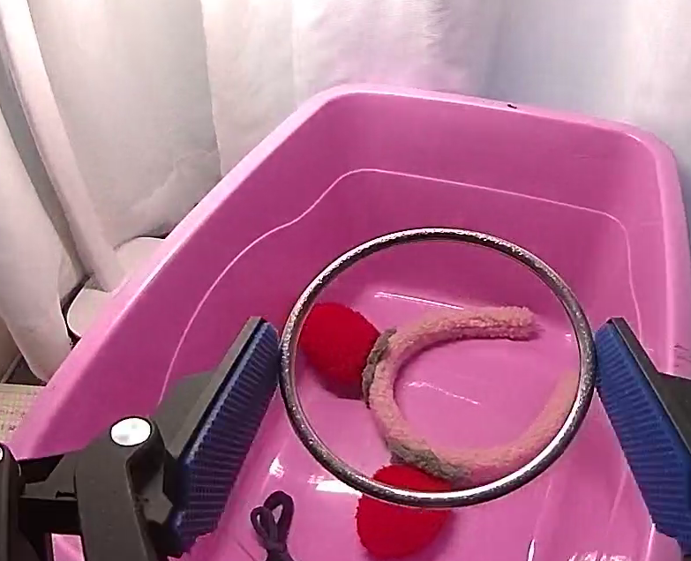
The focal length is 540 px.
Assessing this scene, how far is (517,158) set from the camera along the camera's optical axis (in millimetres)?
352

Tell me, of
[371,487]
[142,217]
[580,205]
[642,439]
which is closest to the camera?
[642,439]

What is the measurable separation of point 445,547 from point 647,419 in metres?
0.29

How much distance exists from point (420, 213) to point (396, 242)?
0.28 m

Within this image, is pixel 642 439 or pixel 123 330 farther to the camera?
pixel 123 330

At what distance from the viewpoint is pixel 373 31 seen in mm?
337

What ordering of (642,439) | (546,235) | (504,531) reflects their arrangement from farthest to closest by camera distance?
1. (546,235)
2. (504,531)
3. (642,439)

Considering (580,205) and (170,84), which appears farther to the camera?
(170,84)

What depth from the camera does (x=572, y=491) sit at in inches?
12.34

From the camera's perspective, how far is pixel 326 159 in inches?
15.14

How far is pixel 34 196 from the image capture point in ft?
1.33

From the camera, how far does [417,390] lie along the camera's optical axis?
409 mm

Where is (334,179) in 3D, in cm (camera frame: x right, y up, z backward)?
(-0.9, 7.5, -40.0)

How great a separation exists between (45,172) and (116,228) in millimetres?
106

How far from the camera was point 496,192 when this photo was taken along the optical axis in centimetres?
37.7

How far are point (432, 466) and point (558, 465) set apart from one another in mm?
92

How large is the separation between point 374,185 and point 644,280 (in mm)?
221

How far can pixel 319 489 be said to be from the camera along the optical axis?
36.3cm

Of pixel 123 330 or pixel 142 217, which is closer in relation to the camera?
pixel 123 330

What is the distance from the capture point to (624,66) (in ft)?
1.05

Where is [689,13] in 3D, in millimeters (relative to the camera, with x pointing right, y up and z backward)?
(198, 151, -240)

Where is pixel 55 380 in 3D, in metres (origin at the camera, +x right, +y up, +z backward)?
(-0.133, -0.050, -0.220)

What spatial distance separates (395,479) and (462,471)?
0.04 meters
